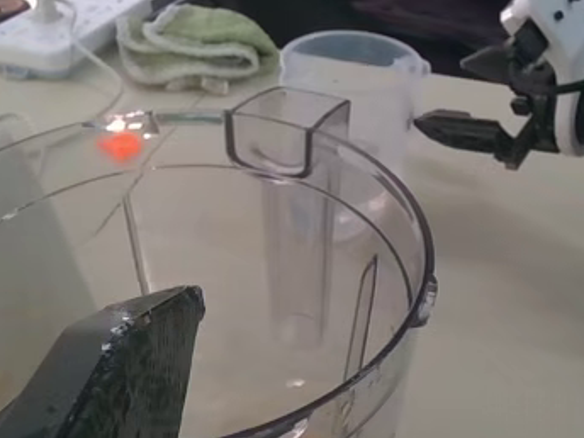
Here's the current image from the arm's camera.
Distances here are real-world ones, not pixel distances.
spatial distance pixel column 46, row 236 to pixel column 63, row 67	47 centimetres
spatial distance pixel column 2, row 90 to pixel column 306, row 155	51 centimetres
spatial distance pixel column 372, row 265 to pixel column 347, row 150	4 centimetres
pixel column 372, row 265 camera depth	21 centimetres
